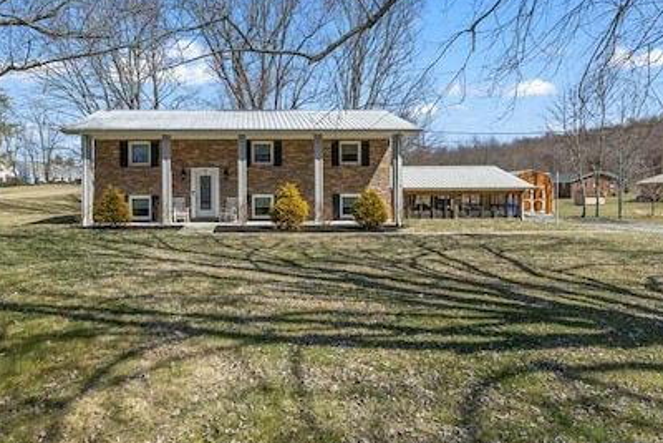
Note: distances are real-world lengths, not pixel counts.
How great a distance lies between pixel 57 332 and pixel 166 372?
4.86 ft

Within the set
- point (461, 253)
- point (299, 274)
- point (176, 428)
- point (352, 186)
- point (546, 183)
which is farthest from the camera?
point (546, 183)

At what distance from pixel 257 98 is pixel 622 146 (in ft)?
68.7

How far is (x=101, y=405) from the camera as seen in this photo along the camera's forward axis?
3495mm

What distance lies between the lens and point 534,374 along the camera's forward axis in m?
4.45

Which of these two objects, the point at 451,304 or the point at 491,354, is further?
the point at 451,304

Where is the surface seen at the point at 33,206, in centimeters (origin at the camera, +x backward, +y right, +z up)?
(-3159, -1985, 97)

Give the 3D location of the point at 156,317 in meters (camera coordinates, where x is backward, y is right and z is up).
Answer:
(-5.34, -1.90, -1.04)

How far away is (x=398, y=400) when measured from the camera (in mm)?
3874

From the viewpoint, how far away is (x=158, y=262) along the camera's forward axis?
8956mm

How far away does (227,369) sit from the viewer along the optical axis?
4.19m

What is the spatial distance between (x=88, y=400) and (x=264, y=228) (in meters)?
14.2

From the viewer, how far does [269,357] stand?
4478 millimetres

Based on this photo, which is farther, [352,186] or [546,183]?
[546,183]

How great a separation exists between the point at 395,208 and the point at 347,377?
16026 millimetres

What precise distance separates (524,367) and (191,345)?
287 centimetres

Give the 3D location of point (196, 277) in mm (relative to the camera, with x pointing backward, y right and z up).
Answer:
(-7655, -2093, -861)

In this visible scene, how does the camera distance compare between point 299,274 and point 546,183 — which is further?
point 546,183

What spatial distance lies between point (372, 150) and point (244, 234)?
294 inches

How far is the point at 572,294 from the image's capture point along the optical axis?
7531 millimetres

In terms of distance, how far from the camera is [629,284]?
8378 millimetres

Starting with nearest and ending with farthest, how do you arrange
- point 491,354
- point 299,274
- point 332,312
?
point 491,354
point 332,312
point 299,274

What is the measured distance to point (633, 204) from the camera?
52745 mm
